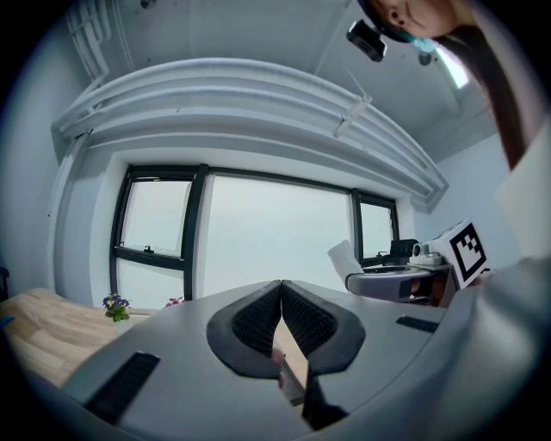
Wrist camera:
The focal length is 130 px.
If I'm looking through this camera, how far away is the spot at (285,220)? Roughly 1.22 m
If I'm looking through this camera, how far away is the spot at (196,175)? Roughly 1.03 m
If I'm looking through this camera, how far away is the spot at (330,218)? Roughly 1.34 m
